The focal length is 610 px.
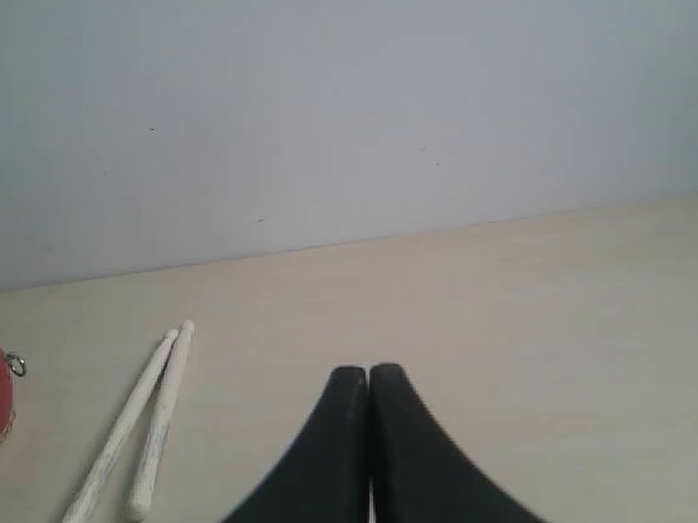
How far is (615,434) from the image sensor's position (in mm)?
387

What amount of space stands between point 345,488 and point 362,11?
552mm

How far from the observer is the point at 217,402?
472 millimetres

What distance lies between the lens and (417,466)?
0.266ft

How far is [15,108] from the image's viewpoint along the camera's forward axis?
60.1 cm

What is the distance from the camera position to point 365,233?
0.695 metres

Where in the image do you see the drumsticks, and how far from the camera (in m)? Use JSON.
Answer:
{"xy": [118, 436], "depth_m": 0.451}

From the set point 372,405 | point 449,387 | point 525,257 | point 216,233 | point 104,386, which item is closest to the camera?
point 372,405

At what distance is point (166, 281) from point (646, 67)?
547 millimetres

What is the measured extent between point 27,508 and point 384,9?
1.596ft

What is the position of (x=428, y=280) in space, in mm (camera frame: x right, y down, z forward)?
(77, 19, 595)

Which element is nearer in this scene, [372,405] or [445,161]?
[372,405]

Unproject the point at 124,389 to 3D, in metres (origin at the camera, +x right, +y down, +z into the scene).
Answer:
(-0.182, 0.104, 0.505)

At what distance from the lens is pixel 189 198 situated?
2.174ft

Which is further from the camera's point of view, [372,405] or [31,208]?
[31,208]

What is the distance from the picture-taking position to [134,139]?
623mm

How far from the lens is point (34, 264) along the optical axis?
699mm

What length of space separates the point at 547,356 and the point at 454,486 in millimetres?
416
